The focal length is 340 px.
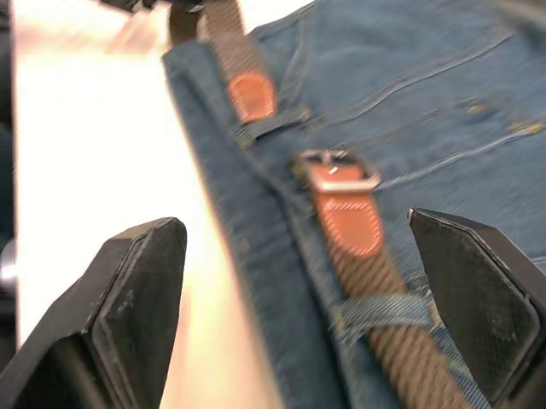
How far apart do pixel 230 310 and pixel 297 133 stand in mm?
117

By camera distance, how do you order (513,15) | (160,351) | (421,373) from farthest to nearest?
(513,15) → (421,373) → (160,351)

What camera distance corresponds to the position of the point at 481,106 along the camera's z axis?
21.9cm

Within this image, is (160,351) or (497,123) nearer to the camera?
(160,351)

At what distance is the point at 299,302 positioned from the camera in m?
0.15

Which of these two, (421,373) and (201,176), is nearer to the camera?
(421,373)

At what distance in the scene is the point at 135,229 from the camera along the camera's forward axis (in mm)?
81

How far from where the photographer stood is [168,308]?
0.260 ft

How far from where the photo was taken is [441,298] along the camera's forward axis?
0.282 feet

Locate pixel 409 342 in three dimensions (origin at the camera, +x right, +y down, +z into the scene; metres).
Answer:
(0.052, 0.053, 0.124)

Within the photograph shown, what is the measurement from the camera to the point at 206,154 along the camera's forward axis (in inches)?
8.64

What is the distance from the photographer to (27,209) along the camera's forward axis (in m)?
0.23

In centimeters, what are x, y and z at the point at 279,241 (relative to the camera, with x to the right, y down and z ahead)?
(0.4, 2.1, 17.7)

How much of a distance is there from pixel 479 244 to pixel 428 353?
0.07m

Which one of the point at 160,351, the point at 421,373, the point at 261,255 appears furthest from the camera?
the point at 261,255

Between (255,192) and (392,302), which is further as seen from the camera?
(255,192)

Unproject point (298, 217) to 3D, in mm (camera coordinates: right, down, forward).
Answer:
(14, 9, 175)

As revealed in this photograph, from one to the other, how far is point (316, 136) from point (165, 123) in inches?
4.87

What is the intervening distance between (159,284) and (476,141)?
0.20m

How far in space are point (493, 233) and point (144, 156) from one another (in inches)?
8.89

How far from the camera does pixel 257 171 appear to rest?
20.6 cm

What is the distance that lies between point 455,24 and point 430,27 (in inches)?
0.82

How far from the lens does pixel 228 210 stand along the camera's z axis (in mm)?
192
